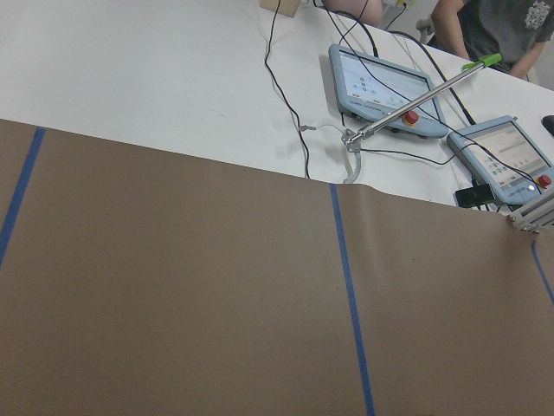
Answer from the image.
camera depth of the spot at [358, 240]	56.4 centimetres
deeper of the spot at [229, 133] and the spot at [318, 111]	The spot at [318, 111]
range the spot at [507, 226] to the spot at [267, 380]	50.8 centimetres
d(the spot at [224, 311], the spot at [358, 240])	22.0 centimetres
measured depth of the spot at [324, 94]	88.9 centimetres
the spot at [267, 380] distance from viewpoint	42.3 centimetres
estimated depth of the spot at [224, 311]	44.6 centimetres
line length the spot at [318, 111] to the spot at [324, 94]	6.2 centimetres
